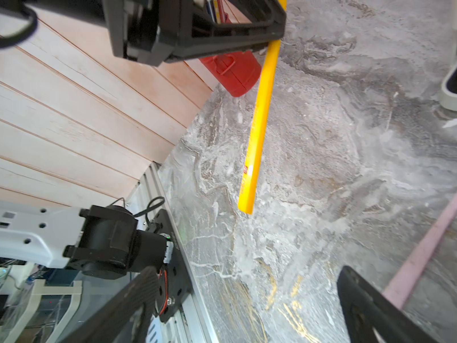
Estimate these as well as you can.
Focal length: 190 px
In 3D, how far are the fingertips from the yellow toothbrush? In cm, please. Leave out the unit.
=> 9.8
